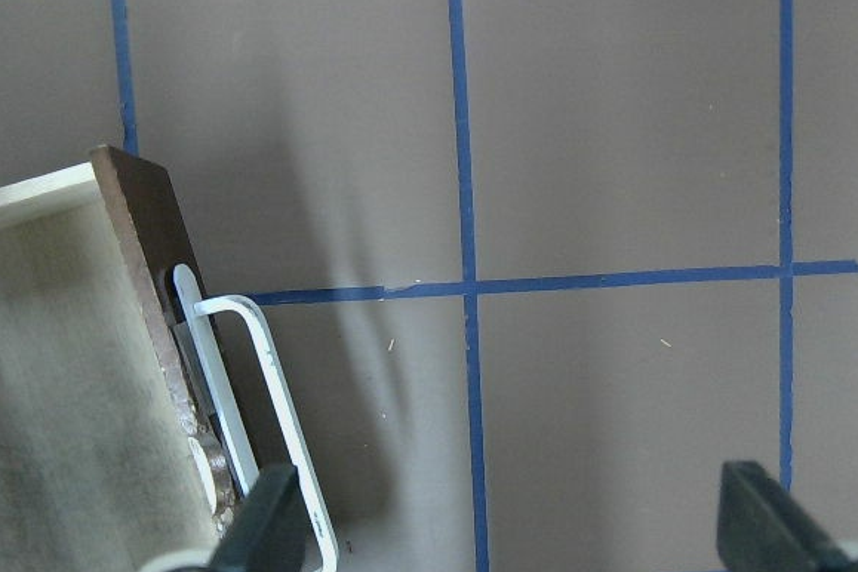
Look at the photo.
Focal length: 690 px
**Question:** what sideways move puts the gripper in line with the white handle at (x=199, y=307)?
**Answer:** 14.6 cm left

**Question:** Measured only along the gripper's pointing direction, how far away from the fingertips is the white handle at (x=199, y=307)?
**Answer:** 18.8 cm

